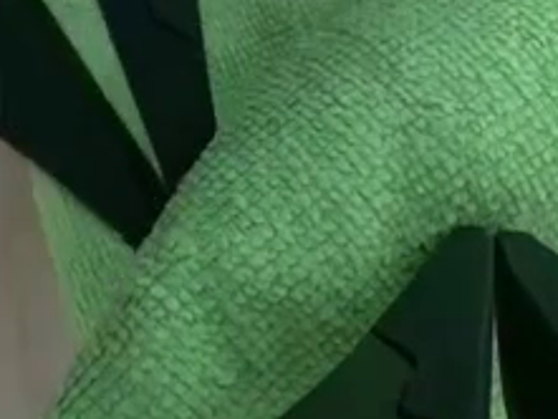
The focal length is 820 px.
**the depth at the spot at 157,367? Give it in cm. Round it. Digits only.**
10

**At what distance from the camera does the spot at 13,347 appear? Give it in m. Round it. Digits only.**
0.17

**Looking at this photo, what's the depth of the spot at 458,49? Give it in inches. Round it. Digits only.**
4

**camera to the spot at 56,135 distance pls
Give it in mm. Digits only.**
114

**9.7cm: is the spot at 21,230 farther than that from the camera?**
Yes.

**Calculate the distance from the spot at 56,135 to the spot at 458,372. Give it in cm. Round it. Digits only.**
7

